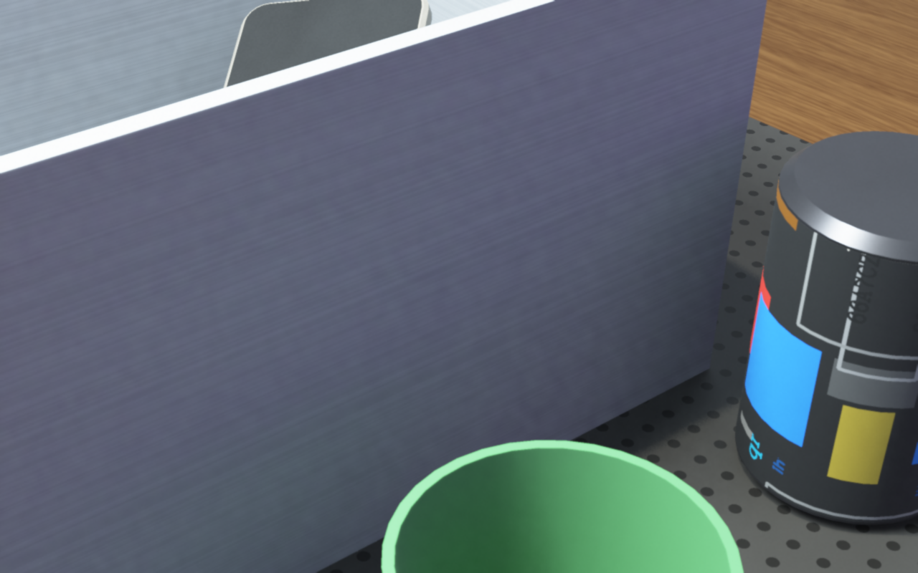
Kindly provide the distance between the surface at (130, 59) and the surface at (452, 65).
A. 37.3 centimetres B. 20.8 centimetres
=> B
Depth order question: does the surface at (203, 236) come after the surface at (708, 456) going away from the camera?
A. No B. Yes
=> A
How far apart, point to point, are the surface at (708, 456) and the surface at (203, 236)?
A. 21.8 centimetres B. 11.0 centimetres
=> A
